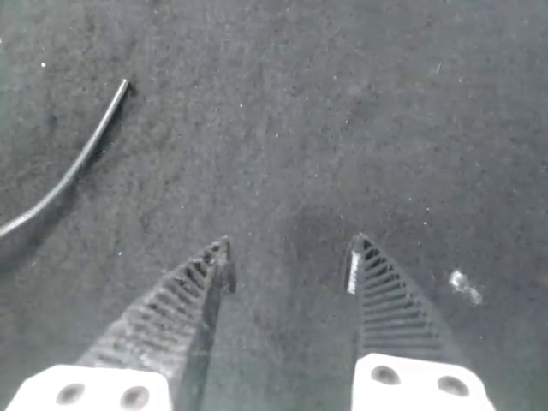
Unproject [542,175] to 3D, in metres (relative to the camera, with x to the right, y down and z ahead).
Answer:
(0.102, -0.009, 0.145)

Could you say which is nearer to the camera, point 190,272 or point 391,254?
point 190,272

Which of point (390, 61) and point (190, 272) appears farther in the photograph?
point (390, 61)

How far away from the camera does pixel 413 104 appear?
151mm

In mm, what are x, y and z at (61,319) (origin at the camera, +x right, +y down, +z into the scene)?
(-84, 48, 157)

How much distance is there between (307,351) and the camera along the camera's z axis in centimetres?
14.8

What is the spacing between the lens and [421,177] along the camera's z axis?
5.86 inches

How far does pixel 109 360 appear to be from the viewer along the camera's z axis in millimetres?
81

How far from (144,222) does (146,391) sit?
3.56 inches

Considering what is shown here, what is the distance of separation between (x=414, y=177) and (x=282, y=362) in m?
0.09

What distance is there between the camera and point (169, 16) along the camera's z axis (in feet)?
0.52

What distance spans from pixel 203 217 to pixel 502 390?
128mm

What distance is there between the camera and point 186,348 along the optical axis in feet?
0.28

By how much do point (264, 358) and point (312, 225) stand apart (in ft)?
0.18

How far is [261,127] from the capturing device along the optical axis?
0.507 feet

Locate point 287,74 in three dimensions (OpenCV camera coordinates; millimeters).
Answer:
(7, -50, 155)

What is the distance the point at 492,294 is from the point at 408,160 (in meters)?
0.06

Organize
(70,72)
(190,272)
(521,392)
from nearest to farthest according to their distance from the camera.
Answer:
(190,272) < (521,392) < (70,72)

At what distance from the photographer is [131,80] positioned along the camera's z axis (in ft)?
0.52

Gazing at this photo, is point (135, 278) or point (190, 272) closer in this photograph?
point (190, 272)

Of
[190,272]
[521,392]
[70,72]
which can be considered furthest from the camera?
[70,72]

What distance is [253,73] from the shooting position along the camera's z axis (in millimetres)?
156

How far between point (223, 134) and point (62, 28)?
0.269 ft
